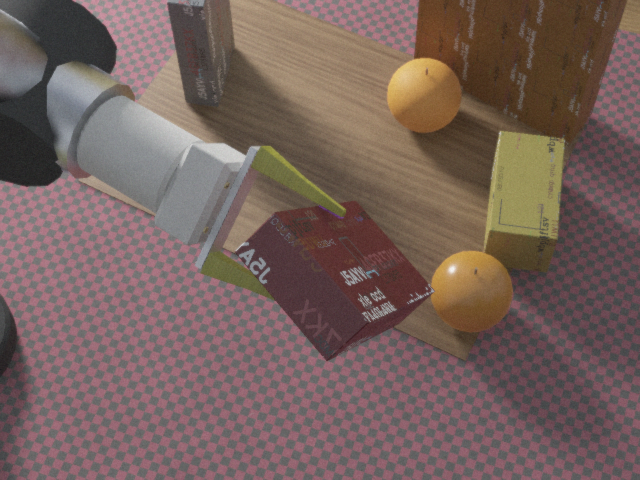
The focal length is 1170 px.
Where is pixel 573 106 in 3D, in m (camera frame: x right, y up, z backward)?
(0.262, 0.138, -1.210)

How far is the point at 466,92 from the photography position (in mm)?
1307

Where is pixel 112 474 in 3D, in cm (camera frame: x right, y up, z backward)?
(-19.4, -21.9, -109.3)

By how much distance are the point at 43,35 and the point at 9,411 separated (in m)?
0.45

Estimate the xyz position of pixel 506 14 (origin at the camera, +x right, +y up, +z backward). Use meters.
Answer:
(0.186, 0.225, -1.167)

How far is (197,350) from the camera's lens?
1.16 meters

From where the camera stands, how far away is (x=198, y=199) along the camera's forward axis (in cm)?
77.9

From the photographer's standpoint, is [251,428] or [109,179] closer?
[109,179]

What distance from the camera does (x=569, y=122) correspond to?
1.23 meters

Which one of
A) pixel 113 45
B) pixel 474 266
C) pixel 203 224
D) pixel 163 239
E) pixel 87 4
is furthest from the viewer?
pixel 87 4

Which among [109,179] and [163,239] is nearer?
[109,179]

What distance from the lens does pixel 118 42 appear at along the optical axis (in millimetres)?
1353

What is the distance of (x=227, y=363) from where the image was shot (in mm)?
1148

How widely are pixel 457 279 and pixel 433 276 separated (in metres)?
0.04

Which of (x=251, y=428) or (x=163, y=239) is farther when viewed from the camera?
(x=163, y=239)

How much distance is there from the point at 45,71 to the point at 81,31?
1.81 inches

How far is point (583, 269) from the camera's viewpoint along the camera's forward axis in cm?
119.4

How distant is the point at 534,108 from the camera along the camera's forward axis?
1253 millimetres

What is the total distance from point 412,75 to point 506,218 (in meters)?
0.19

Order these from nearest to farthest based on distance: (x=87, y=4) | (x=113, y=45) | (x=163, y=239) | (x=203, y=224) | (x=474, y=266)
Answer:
1. (x=203, y=224)
2. (x=113, y=45)
3. (x=474, y=266)
4. (x=163, y=239)
5. (x=87, y=4)

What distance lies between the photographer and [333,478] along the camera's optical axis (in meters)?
1.09

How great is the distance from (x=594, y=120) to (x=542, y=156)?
0.14 m

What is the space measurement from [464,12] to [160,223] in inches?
21.12
